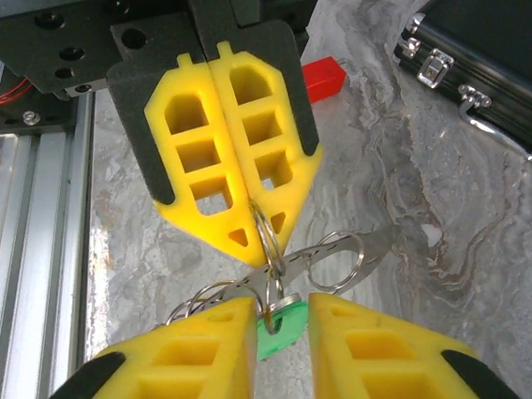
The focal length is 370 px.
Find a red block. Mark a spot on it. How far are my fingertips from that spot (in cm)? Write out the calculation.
Where the fingertips would meet: at (283, 313), depth ≈ 9.3 cm
Red block: at (322, 75), depth ≈ 37.4 cm
Ahead = object depth - fingertip depth = 37.4 - 9.3 = 28.1 cm
Right of the fingertips ≈ 4.3 cm
Down from the fingertips ≈ -13.7 cm
Straight-line distance = sqrt(ahead^2 + right^2 + down^2) = sqrt(28.1^2 + 4.3^2 + (-13.7)^2) = 31.6 cm
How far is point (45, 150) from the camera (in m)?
0.334
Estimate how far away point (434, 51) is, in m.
0.376
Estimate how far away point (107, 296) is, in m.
0.276
